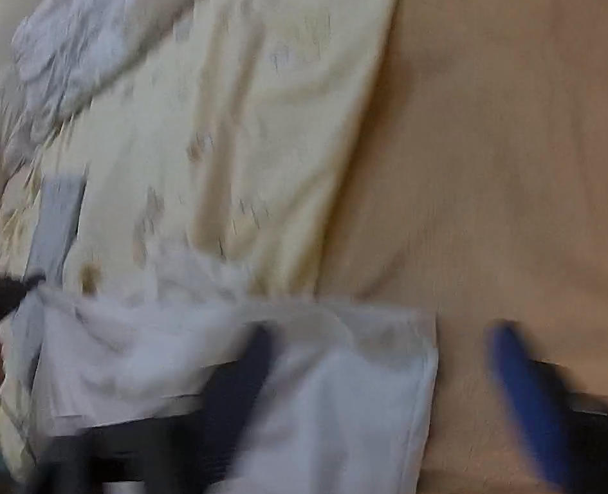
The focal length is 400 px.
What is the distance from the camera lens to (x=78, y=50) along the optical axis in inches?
30.91

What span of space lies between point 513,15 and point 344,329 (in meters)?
0.174

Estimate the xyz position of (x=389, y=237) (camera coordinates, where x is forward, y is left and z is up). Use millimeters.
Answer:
(182, -40, 5)

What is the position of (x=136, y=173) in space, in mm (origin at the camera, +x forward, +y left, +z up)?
(375, 173, 71)

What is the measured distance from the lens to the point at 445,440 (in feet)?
0.445

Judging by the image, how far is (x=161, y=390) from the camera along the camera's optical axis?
23.8cm

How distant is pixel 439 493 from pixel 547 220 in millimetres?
116

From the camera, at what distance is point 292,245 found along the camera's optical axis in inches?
8.07

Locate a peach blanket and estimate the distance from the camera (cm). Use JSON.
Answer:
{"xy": [522, 101], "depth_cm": 14.6}

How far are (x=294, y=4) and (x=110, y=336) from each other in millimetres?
314

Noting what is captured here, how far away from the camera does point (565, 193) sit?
12.9cm

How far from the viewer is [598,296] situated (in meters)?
0.116

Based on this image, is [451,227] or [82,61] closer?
[451,227]

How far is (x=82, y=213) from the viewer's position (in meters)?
0.477

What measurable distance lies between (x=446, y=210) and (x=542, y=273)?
5.1 cm

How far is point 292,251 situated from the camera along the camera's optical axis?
0.205 metres

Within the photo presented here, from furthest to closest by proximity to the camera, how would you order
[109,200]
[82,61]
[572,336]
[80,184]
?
1. [82,61]
2. [80,184]
3. [109,200]
4. [572,336]

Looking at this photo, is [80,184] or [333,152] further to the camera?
[80,184]
